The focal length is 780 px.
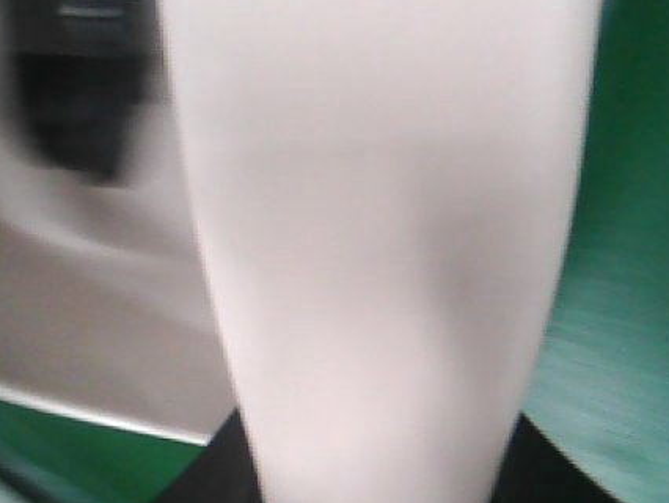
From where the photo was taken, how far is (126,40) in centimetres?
17.6

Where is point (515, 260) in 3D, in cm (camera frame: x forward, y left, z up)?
(8.4, -2.0, -0.1)

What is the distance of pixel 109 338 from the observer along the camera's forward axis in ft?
0.699

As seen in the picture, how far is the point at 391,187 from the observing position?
0.258 feet

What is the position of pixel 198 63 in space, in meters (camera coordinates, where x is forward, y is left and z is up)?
(0.079, 0.014, 0.019)

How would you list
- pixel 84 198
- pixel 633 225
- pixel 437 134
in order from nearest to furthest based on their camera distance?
1. pixel 437 134
2. pixel 633 225
3. pixel 84 198

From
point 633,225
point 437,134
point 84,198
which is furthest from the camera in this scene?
point 84,198

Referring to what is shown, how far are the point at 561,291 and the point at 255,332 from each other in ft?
0.432

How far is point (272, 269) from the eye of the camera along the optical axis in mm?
83

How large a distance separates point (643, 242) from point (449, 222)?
0.126m

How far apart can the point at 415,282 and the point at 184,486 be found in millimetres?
35

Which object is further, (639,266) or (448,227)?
(639,266)

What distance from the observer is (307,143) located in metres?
0.078

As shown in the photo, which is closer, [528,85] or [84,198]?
[528,85]

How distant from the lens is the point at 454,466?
0.091 meters

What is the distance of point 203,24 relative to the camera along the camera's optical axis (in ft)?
0.254

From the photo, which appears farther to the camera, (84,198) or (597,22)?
(84,198)

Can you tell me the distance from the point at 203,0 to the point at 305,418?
96 mm

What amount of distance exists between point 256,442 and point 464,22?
0.051 metres

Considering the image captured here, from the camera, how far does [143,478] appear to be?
26.3 cm

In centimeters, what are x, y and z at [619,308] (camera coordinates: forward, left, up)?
(19.5, -7.2, -1.5)

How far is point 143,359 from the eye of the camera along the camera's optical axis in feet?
0.691

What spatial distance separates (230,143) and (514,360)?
39 millimetres
